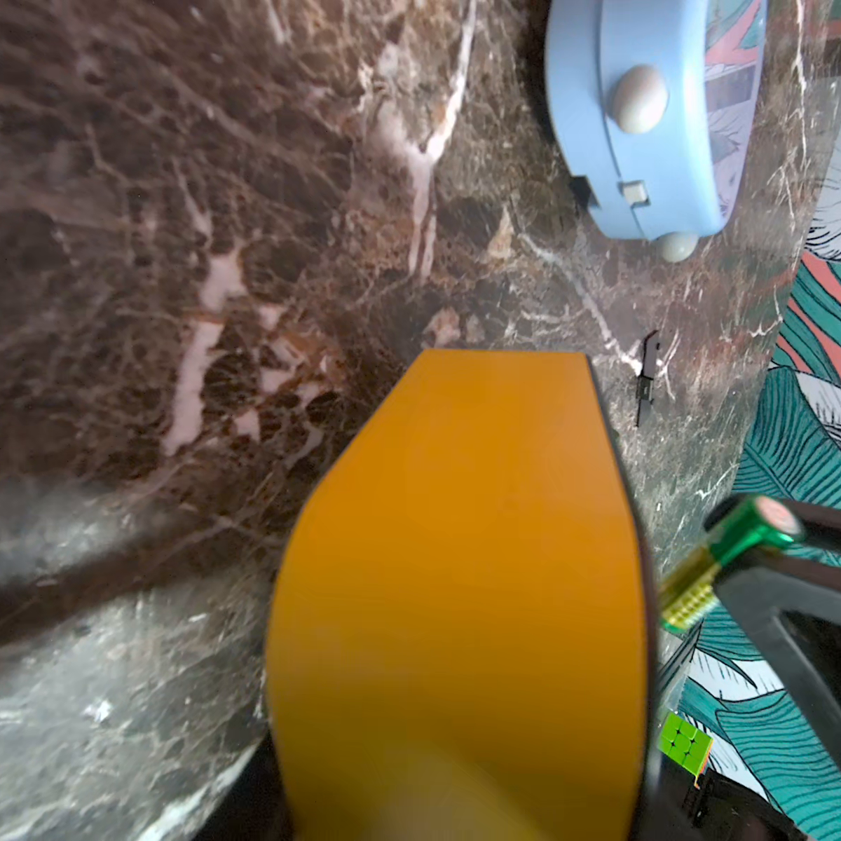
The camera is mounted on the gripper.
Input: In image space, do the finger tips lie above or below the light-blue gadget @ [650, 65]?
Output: In the photo, the finger tips are below the light-blue gadget @ [650, 65].
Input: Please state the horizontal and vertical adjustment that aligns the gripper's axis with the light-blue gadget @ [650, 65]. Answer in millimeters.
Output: The in-plane displacement from the gripper axis to the light-blue gadget @ [650, 65] amounts to 51 mm to the right and 106 mm up.
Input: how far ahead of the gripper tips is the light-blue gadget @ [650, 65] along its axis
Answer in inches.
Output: 3 in forward.
